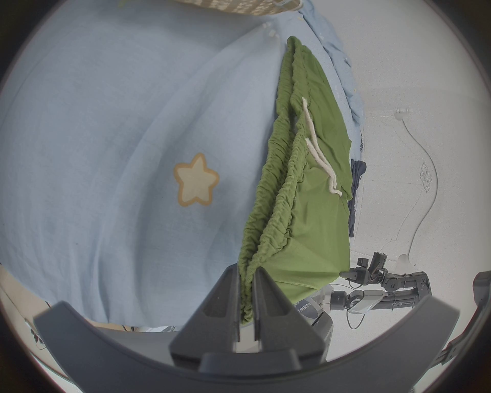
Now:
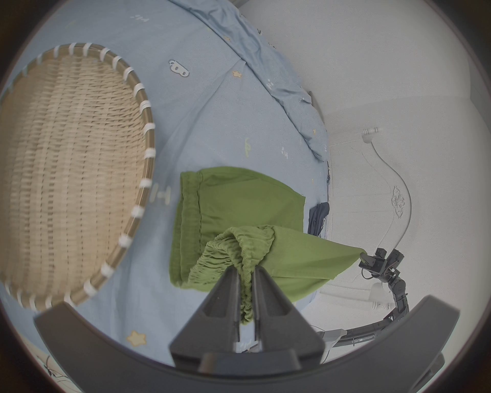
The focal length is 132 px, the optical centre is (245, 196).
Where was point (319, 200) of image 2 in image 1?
[356, 158]
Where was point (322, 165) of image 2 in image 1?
[358, 129]
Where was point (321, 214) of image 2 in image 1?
[359, 169]
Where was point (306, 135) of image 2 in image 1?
[348, 91]
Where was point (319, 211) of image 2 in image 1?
[358, 166]
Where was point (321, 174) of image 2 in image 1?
[357, 137]
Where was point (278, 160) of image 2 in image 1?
[333, 92]
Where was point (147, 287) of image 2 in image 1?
[252, 96]
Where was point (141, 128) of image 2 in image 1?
moved
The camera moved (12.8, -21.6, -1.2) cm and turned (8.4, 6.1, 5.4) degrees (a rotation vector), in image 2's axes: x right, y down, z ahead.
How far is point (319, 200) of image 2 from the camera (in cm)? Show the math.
In image 1: (356, 158)
Lens distortion: too large to triangulate
Depth ≈ 76.2 cm
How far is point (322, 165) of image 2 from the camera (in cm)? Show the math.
In image 1: (358, 129)
Lens distortion: too large to triangulate
Depth ≈ 92.0 cm
